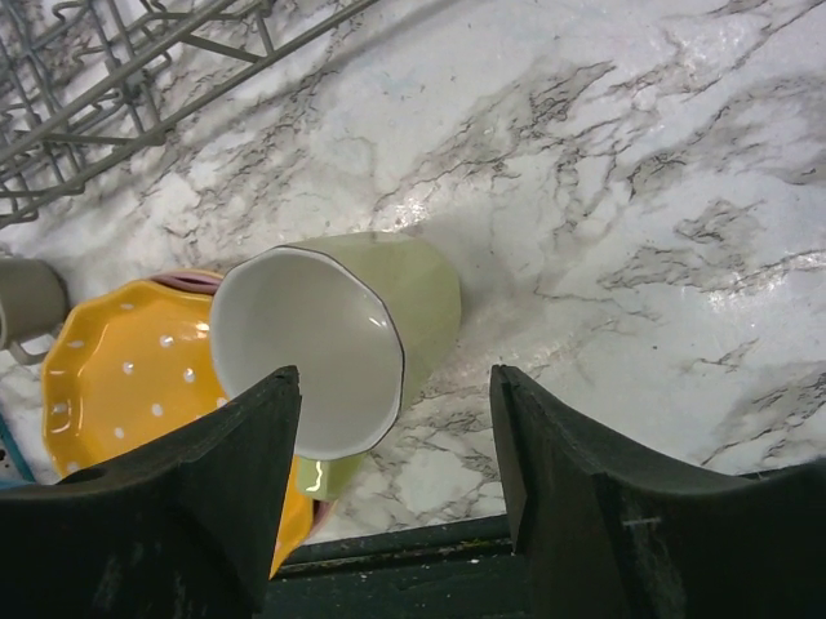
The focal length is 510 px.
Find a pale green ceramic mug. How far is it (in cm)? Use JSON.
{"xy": [340, 325], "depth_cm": 23.7}
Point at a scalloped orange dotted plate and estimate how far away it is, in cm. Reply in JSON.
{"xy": [127, 368], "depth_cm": 31.4}
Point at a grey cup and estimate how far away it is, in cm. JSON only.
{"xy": [32, 293], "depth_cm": 36.2}
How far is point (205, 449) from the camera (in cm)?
8.8
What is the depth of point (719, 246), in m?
0.228
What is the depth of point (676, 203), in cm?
23.0
